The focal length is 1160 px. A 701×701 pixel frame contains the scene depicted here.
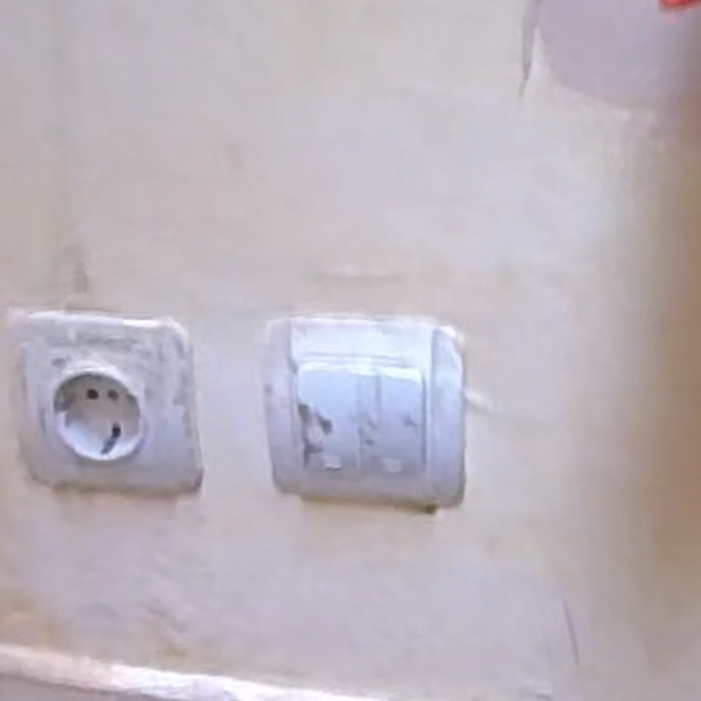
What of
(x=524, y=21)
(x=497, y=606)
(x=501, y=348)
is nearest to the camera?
(x=524, y=21)

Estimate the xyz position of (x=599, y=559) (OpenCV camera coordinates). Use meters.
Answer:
(0.101, 0.084, 0.484)

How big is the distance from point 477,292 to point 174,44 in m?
0.146

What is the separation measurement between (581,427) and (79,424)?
0.210 metres

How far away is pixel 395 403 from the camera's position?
45.7 centimetres

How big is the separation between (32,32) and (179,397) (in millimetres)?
158

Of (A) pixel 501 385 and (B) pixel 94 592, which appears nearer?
(A) pixel 501 385

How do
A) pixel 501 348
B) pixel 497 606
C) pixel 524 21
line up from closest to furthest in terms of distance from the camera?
pixel 524 21 → pixel 501 348 → pixel 497 606

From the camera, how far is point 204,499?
1.660 ft

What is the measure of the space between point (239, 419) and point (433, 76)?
6.57 inches

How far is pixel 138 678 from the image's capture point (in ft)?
1.818

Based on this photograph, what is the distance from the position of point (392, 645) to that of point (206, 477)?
113 mm

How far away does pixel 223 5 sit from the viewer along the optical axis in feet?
1.339

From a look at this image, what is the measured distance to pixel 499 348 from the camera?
0.449m

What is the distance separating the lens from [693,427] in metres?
0.448

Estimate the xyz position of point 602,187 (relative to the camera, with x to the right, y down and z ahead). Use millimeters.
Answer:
(91, -59, 414)

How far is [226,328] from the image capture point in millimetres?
470

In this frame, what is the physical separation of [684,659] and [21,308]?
31.0cm

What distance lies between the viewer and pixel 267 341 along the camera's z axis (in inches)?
18.41

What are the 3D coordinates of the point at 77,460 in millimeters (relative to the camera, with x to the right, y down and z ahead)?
(-117, 46, 502)

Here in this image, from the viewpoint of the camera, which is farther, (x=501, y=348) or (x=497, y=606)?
(x=497, y=606)

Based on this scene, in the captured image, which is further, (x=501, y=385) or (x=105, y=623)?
(x=105, y=623)

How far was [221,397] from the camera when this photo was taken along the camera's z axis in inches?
18.97
